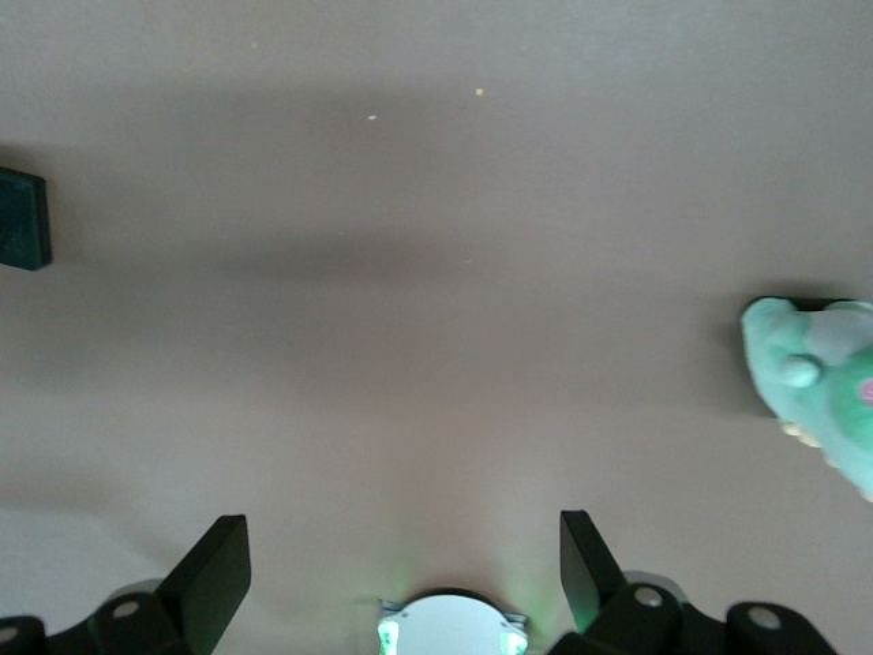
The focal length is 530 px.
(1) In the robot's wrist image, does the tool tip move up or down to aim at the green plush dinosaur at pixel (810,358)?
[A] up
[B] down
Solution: [A]
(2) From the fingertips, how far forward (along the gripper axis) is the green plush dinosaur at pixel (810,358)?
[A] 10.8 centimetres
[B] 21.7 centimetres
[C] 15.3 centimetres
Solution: [B]
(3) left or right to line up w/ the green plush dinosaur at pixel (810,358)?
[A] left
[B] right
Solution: [B]
